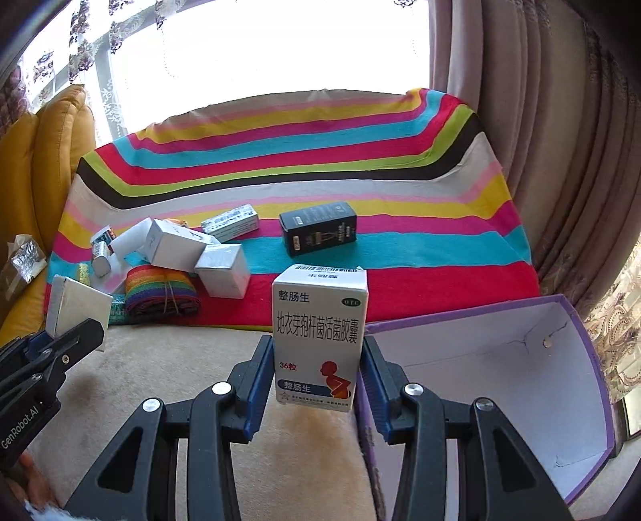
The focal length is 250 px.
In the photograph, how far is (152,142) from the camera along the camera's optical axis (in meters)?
0.507

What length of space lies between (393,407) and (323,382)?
0.045 m

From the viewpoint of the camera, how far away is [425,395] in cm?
7.1

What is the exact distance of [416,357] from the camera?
0.860 ft

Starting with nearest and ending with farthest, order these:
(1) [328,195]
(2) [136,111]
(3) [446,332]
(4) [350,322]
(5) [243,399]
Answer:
(5) [243,399], (4) [350,322], (3) [446,332], (1) [328,195], (2) [136,111]

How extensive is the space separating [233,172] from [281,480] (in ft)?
1.765

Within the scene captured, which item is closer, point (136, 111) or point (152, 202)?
point (152, 202)

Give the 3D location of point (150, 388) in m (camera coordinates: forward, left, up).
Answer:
(0.116, 0.102, -0.069)

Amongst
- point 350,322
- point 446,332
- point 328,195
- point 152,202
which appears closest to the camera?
point 350,322

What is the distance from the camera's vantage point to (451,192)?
1.226ft

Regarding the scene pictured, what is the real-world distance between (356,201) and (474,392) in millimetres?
320

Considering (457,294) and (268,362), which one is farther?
(457,294)

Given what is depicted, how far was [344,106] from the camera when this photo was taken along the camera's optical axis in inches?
20.57

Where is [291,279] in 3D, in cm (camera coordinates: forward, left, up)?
(10.4, 1.0, 0.0)

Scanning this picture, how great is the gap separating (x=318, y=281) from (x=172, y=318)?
0.181 m

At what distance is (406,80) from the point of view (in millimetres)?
493

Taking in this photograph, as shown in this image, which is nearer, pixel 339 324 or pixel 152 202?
pixel 339 324

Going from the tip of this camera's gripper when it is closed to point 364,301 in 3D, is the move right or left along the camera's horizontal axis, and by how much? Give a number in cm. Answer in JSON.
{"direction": "right", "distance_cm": 1.8}

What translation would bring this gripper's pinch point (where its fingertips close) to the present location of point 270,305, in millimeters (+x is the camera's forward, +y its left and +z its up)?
(103, 44, 10)

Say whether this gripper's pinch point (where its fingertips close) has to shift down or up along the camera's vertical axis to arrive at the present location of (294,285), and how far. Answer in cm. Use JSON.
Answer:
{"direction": "up", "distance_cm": 3.3}

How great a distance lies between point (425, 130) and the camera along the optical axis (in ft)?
1.447

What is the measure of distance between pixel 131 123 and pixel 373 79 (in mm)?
770

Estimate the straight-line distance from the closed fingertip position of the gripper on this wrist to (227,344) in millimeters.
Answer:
79

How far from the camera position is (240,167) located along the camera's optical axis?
0.494m

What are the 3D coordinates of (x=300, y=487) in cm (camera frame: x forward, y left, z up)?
(9.1, 0.8, -10.5)

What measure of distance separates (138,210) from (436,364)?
0.609 meters

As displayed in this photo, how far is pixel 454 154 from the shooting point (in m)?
0.372
